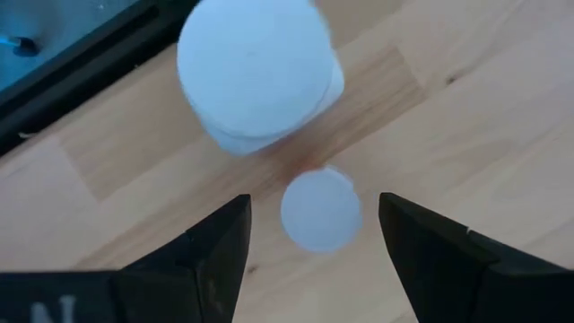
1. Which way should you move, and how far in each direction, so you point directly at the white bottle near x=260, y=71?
Shift 1.6cm left and 5.1cm up.
